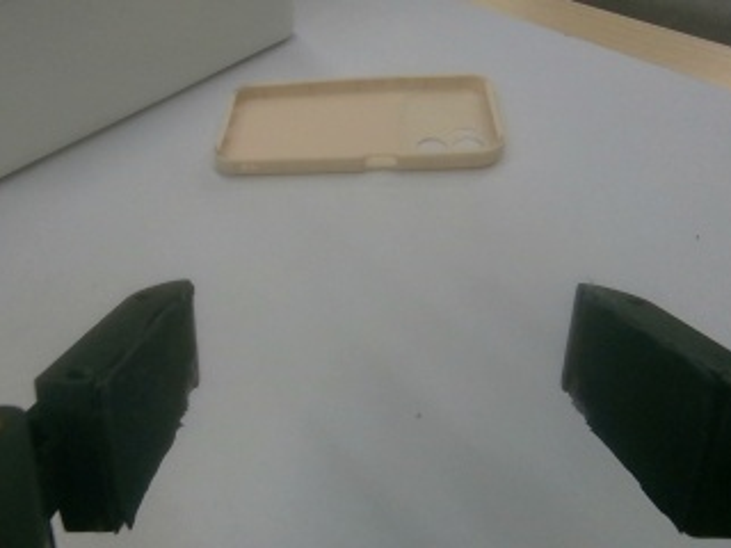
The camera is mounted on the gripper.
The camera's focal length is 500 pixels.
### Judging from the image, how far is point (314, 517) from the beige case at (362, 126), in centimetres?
21.9

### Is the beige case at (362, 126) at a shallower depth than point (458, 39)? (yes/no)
Yes

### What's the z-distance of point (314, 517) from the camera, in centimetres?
17.3

